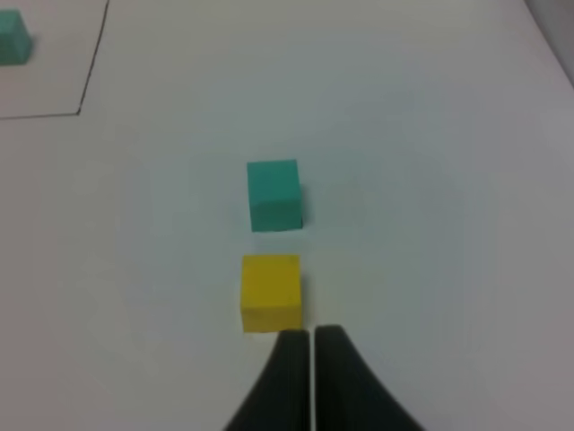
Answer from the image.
> Give the depth of the teal cube @ (273,194) relative to the camera. I need it in centimeters.
Its depth is about 41.4cm.
> What is the distance between the camera and the yellow cube @ (271,291) in centimeters?
Roughly 36.3cm.
> Which is farther out, the spot at (163,53) or the spot at (17,277)?
The spot at (163,53).
> does the spot at (8,56) exceed 100cm in distance from the camera
no
> Tell me how far into the scene the spot at (221,303) sits, measured from the camera. I need it in centimeters.
It's about 40.1cm away.
> Find the depth of the spot at (397,214). I need it in centimeters.
About 45.4cm.
